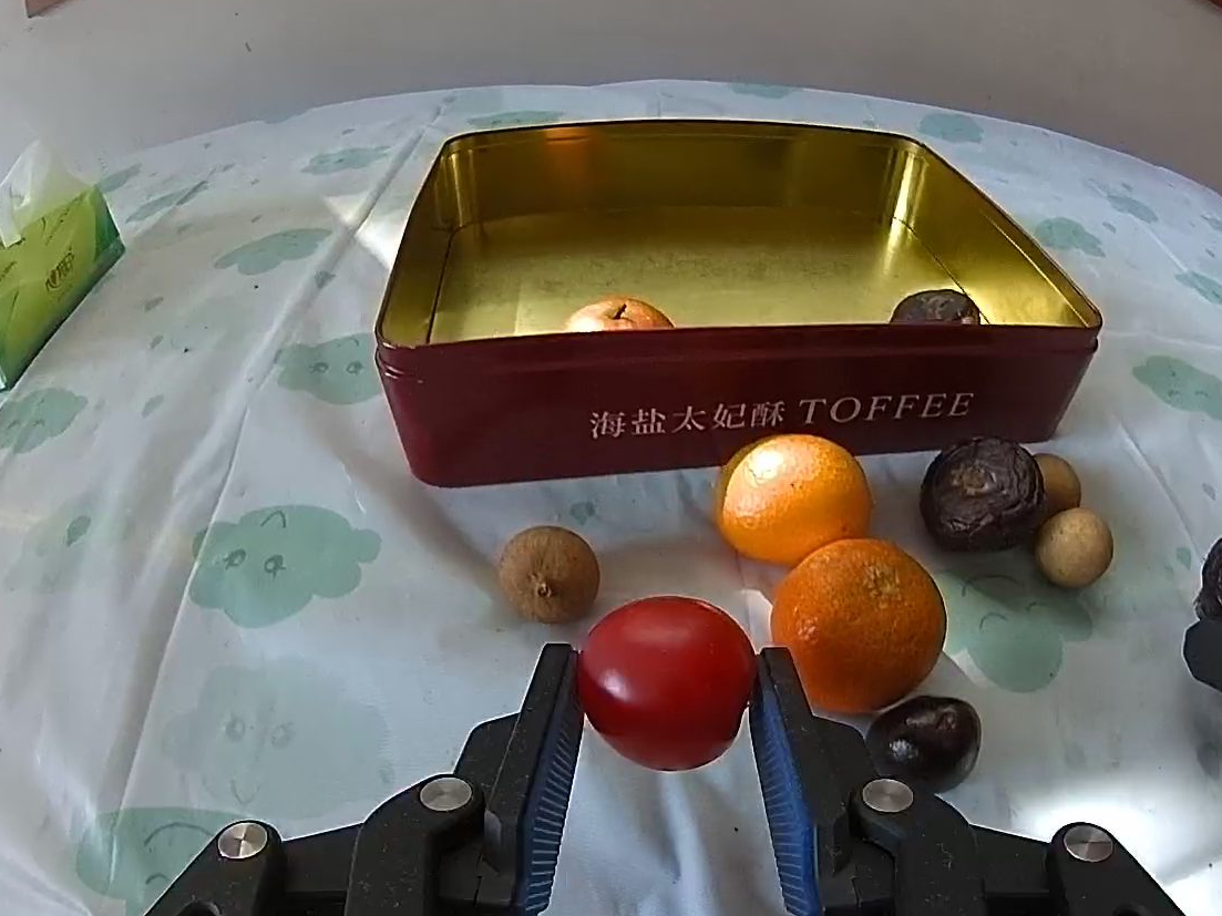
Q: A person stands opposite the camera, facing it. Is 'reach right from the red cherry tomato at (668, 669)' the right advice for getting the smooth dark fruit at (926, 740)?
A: No.
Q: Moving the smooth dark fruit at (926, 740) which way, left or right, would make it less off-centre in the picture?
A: Left.
